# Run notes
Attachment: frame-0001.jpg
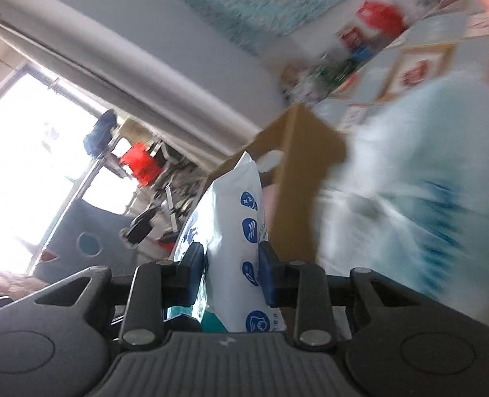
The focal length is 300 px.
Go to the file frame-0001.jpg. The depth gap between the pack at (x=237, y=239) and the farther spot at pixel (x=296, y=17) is 1.5 meters.
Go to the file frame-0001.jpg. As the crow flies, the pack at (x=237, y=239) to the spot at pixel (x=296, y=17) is 1.9 meters.
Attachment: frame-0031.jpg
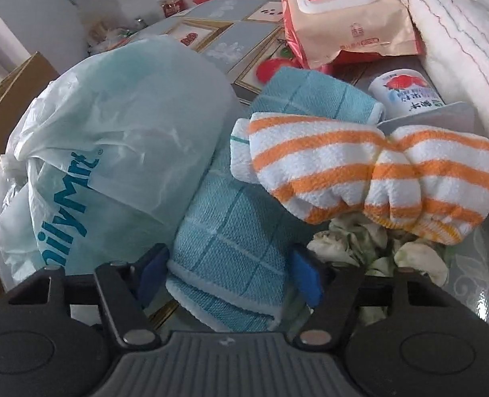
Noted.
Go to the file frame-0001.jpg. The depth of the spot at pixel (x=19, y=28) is 1.3 meters.
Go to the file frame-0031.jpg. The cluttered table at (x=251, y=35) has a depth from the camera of 0.3 meters.
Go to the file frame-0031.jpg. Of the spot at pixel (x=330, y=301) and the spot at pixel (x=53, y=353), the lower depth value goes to the spot at pixel (x=53, y=353).
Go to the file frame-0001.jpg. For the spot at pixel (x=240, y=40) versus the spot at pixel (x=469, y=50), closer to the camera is the spot at pixel (x=469, y=50).
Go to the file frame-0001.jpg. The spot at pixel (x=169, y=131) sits 1.7 meters from the camera.
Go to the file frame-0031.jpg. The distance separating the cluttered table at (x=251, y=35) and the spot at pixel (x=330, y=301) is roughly 0.4 meters.
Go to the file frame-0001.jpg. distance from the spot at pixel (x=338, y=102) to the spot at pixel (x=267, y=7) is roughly 1.4 meters
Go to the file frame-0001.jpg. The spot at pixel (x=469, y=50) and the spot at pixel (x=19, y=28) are 2.3 meters apart.
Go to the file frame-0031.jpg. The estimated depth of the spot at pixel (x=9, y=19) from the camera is 0.9 meters.
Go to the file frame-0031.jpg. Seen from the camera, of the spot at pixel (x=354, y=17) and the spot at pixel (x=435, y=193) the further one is the spot at pixel (x=354, y=17).
